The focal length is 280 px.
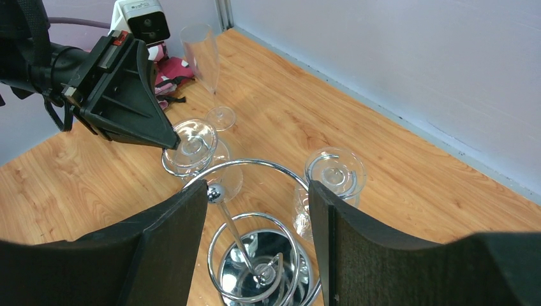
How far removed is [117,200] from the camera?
507 mm

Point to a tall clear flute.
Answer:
(205, 60)

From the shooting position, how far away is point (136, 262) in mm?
69

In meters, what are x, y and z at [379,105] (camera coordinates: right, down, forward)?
(0.249, -0.103, 0.613)

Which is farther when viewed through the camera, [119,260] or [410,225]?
[410,225]

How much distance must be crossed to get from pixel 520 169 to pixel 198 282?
0.587 m

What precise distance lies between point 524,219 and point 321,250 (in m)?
0.532

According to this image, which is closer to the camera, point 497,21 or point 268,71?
point 497,21

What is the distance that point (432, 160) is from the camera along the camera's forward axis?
0.521 m

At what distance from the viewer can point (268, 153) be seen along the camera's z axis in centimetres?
54.9

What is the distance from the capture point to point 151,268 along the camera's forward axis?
3.09 inches

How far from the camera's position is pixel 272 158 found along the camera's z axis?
0.542 m

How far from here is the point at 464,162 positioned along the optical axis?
0.515 meters

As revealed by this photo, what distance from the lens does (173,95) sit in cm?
65.4

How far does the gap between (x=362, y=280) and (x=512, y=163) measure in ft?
1.954

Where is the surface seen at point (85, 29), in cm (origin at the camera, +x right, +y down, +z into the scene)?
(-39.4, -26.3, 58.5)

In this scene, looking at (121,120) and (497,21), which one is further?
(497,21)

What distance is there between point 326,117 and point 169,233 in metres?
0.536
